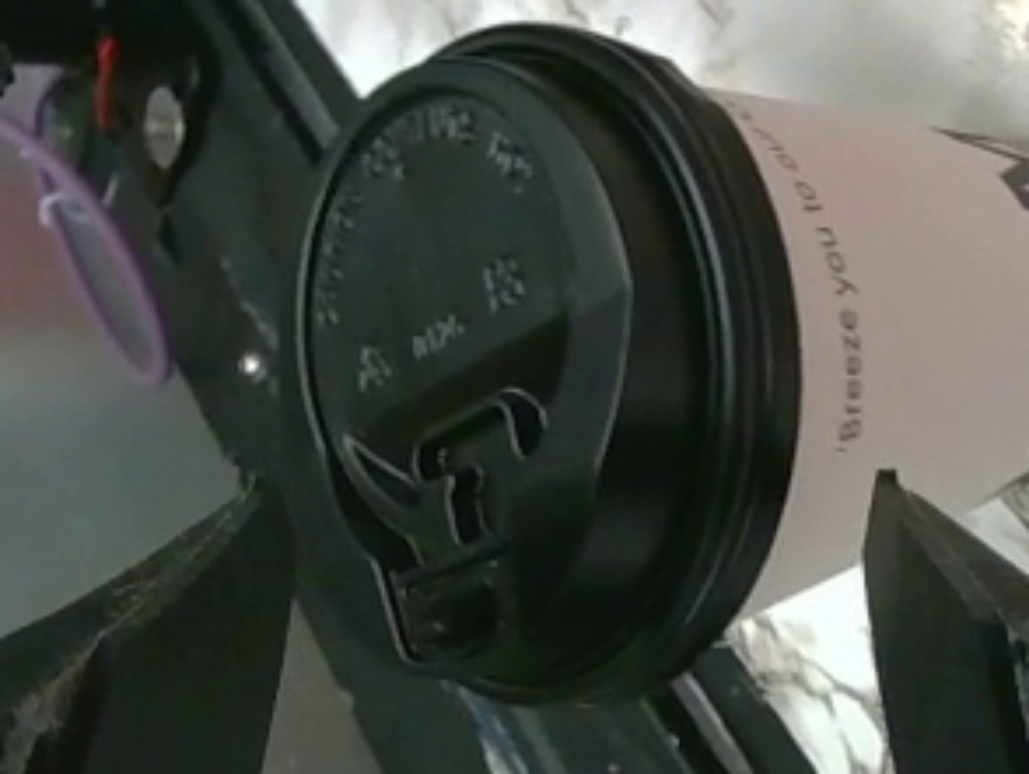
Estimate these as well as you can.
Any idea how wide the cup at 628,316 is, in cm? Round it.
Around 11 cm
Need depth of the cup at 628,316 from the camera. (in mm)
Around 147 mm
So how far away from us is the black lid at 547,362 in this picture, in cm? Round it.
Around 16 cm
